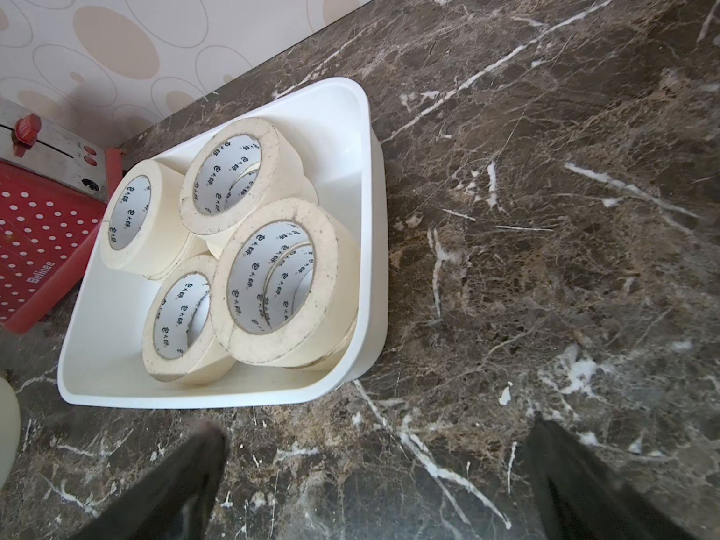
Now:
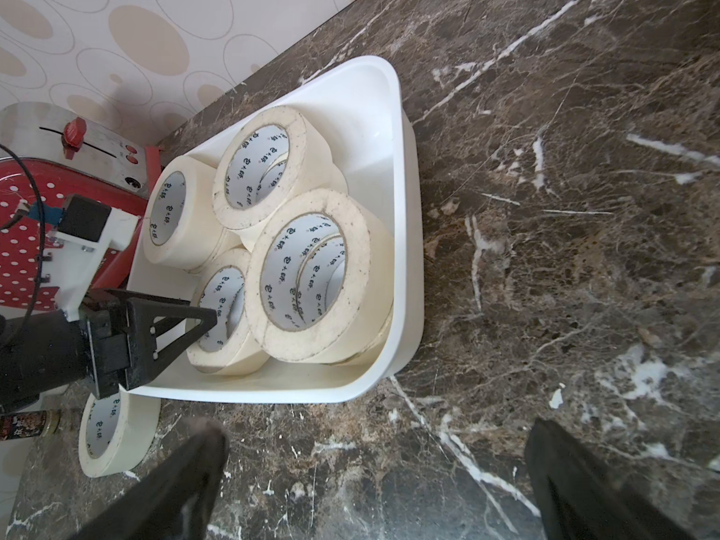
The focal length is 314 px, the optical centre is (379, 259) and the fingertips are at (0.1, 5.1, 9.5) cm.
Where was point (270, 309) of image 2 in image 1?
[236, 313]
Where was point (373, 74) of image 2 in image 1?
[344, 95]
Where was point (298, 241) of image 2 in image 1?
[267, 248]
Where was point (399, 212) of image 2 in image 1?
[366, 223]
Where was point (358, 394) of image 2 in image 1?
[323, 394]
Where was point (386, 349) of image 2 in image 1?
[350, 350]
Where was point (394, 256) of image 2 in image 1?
[360, 264]
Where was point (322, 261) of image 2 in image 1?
[290, 269]
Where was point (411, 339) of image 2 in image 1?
[374, 342]
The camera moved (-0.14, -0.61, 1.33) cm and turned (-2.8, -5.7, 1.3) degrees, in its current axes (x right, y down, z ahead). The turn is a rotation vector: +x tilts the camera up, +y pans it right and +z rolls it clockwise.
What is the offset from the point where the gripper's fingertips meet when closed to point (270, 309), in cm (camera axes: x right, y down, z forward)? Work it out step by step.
In image 1: (236, 313)
Lens distortion: small
Corrected for the turn = (236, 313) rotated by (2.8, 5.7, -1.3) degrees = (274, 298)
Shift in y = 298 - 309 = -11 px
Pixels from centre = 298 - 259 = 39 px
Depth = (focal length * move down - pixels from centre * move ahead) / shift = (314 * (-0.61) - 39 * 1.33) / (-11) = (-191.54 - 51.87) / (-11) = -243.41 / (-11) = 22.1 cm
Right of the camera ≈ -7.7 cm
Down from the camera ≈ 3.3 cm
Offset = (right, down, depth) - fingertips = (-7.7, 3.3, 22.1) - (0.1, 5.1, 9.5) = (-7.8, -1.8, 12.6) cm
Between the fingers? no
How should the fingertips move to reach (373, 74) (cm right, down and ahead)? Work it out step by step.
In image 1: (344, 95)
Lens distortion: small
Corrected for the turn = (344, 95) rotated by (2.8, 5.7, -1.3) degrees = (371, 77)
Shift in y = 77 - 74 = 3 px, too small to triangulate
Estimated depth ≈ 25.8 cm
Right of the camera ≈ -0.5 cm
Down from the camera ≈ -14.1 cm
Offset = (right, down, depth) - fingertips = (-0.5, -14.1, 25.8) - (0.1, 5.1, 9.5) = (-0.6, -19.2, 16.3) cm
Between the fingers? no
